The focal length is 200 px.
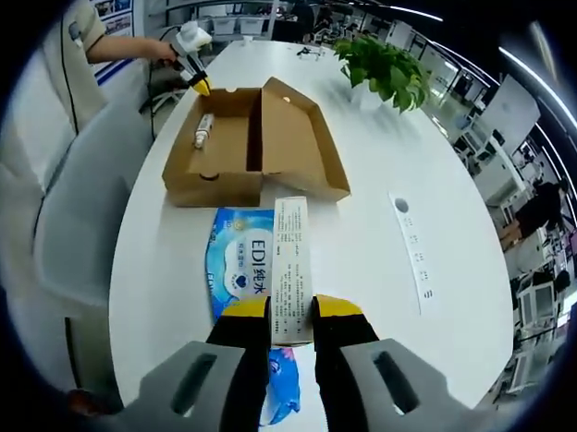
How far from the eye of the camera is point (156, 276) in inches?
9.79

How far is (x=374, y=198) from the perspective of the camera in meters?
0.394

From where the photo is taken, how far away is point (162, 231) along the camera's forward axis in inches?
11.29

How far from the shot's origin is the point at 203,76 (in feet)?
1.129

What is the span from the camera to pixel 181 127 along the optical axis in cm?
29.6

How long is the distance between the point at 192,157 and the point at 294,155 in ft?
0.721

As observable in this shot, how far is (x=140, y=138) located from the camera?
354 mm

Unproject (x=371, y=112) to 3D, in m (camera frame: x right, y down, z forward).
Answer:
(0.314, -0.396, 0.617)

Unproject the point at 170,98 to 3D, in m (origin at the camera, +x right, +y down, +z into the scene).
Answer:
(-1.470, -1.446, 1.752)

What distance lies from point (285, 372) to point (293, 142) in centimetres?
38.2

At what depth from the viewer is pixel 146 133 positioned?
1.212 ft

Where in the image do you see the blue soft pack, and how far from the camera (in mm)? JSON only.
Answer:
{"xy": [250, 270], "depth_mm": 248}

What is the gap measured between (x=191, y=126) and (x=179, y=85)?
2214 mm

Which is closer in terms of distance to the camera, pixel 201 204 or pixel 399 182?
pixel 201 204

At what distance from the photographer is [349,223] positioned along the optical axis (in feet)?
1.154

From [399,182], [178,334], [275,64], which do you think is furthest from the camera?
[275,64]

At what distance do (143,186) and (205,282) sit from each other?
246mm

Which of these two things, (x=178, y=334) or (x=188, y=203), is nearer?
(x=178, y=334)

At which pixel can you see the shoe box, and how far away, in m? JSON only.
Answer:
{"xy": [245, 145], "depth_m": 0.410}
